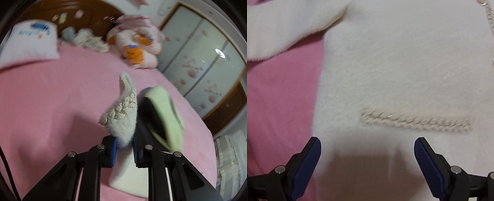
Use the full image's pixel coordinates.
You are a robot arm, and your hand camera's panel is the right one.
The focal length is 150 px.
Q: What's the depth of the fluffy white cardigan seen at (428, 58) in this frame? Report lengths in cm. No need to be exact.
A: That's 17 cm.
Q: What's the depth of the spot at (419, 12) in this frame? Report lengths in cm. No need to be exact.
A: That's 18 cm.
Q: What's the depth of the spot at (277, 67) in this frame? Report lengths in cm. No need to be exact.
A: That's 21 cm.
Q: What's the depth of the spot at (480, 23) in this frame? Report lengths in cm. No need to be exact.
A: That's 16 cm.
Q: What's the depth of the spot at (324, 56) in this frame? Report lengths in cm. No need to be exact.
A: That's 20 cm.
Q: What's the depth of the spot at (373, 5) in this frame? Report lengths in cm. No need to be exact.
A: That's 19 cm.
